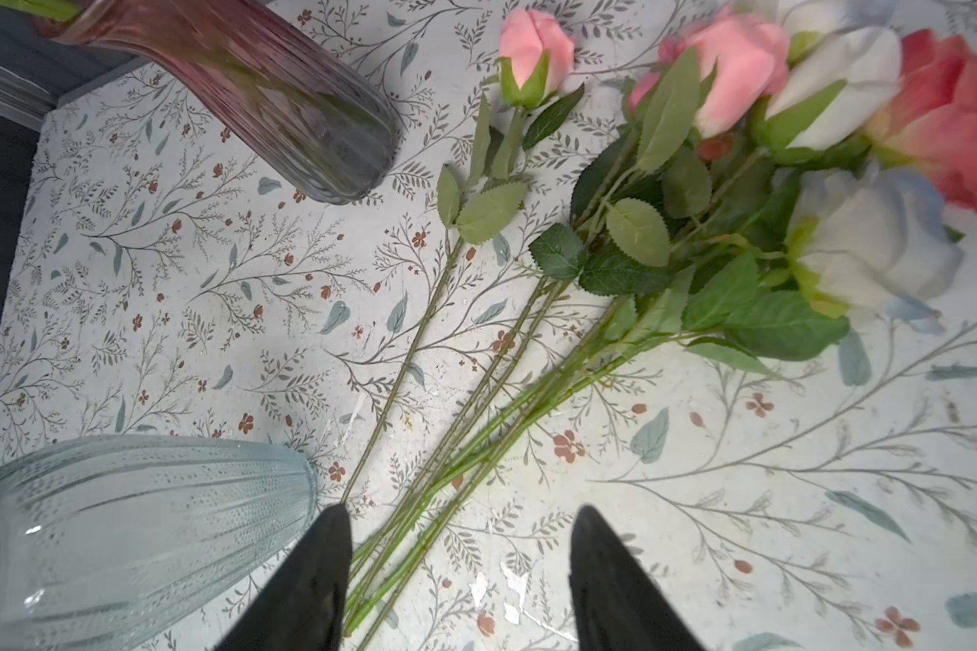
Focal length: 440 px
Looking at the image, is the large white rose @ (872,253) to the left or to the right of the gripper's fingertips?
right
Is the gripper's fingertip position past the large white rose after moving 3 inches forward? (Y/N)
N
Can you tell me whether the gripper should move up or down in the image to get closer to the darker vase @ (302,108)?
up
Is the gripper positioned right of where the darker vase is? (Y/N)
Y
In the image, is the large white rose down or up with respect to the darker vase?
down
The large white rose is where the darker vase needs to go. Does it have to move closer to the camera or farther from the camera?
closer
